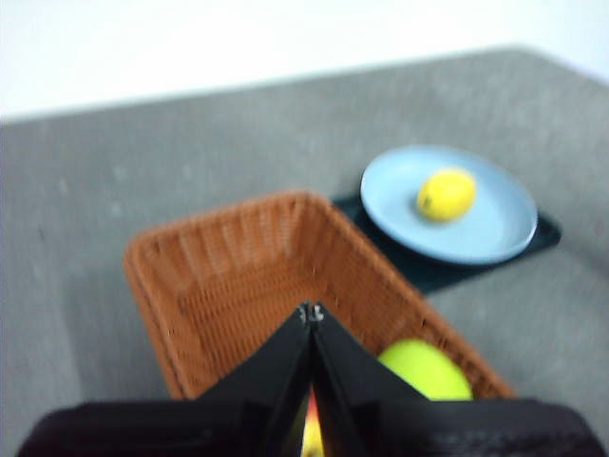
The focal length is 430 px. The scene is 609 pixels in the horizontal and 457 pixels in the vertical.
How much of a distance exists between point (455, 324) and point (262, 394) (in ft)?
1.185

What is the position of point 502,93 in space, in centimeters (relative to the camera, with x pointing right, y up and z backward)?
(38.3, 26.2, -83.9)

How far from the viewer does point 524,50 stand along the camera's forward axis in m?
1.065

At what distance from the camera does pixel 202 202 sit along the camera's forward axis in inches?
20.71

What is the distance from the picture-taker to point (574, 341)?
39.6 cm

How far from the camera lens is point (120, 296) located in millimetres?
406

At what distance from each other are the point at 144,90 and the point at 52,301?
17.01 inches

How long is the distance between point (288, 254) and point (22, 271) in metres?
0.256

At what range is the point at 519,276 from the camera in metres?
0.458

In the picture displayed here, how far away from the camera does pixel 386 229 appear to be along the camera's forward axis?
47.7 cm

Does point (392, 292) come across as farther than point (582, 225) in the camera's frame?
No

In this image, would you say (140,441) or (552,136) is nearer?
(140,441)

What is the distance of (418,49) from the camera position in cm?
94.4

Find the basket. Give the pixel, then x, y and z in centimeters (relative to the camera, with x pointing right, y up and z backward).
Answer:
[228, 276], at (-7.3, -4.7, -42.1)

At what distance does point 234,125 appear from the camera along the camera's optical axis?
26.72 inches

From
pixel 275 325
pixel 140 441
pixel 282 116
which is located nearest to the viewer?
pixel 140 441

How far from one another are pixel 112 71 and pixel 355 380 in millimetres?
715

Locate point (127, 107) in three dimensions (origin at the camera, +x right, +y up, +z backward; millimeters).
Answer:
(-281, 193, -700)
